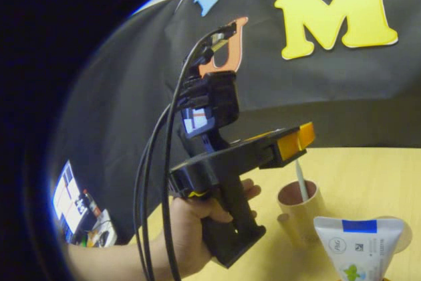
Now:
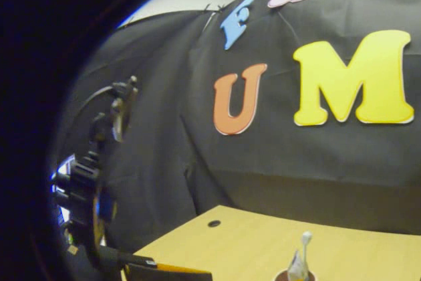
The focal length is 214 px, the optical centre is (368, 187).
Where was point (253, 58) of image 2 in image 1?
[233, 15]
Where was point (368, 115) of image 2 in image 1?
[354, 40]
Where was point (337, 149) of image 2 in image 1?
[326, 73]
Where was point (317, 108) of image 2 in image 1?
[303, 42]
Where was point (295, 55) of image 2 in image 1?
[276, 4]
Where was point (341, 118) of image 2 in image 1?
[328, 46]
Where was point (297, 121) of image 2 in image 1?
[285, 56]
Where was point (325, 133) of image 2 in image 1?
[313, 62]
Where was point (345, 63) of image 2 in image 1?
[327, 3]
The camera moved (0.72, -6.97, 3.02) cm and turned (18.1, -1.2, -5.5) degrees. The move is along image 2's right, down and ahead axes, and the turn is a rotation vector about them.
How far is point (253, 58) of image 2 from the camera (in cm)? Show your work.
In image 1: (233, 15)
Lens distortion: too large to triangulate
Depth ≈ 54.2 cm
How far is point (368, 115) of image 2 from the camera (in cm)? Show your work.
In image 1: (354, 40)
Lens distortion: too large to triangulate
Depth ≈ 53.0 cm
